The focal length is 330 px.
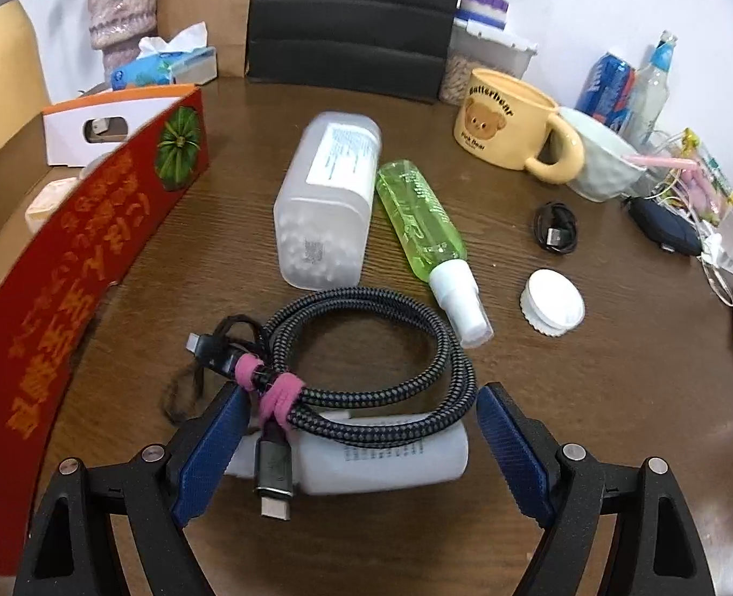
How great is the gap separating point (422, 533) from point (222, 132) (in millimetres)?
333

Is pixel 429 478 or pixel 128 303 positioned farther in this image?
pixel 128 303

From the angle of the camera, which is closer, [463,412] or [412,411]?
[463,412]

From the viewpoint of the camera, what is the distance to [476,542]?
0.106m

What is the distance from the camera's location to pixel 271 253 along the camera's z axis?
0.182m

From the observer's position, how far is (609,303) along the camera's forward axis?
7.75 inches

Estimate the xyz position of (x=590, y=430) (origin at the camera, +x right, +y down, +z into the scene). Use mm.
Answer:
(122, 73, 140)

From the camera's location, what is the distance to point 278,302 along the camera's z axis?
16.4 centimetres

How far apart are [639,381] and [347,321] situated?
0.645 feet

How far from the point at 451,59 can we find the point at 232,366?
0.404 meters

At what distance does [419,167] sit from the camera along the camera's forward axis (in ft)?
0.841

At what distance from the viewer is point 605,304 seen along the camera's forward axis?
0.643ft

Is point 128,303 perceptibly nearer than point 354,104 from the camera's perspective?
Yes

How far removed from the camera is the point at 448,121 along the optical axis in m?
0.331

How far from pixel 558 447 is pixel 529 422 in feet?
0.044

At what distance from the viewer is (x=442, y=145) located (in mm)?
289

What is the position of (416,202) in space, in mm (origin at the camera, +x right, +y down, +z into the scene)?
(29, -55, 183)
